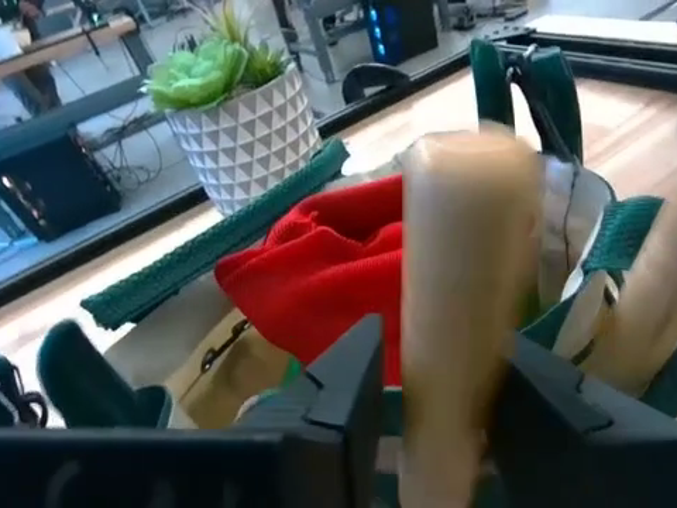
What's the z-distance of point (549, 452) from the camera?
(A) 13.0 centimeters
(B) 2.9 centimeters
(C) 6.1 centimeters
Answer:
(C)
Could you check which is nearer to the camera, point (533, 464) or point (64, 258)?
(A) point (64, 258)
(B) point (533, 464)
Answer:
(B)
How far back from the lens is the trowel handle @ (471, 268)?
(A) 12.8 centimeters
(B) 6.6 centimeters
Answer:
(B)
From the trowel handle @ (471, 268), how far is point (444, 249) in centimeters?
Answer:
0.5 centimeters
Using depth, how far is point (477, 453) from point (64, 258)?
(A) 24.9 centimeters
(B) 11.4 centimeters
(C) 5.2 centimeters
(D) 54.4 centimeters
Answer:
(D)
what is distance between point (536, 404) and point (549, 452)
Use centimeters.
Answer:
0.7 centimeters
